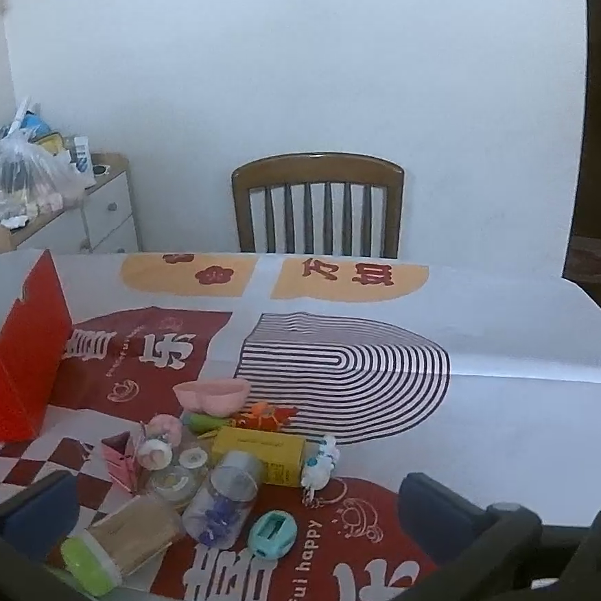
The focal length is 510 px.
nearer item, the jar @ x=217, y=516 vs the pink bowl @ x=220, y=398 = the jar
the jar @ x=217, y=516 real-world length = 7 centimetres
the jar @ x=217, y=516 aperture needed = 4 centimetres
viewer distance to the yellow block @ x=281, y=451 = 39 centimetres
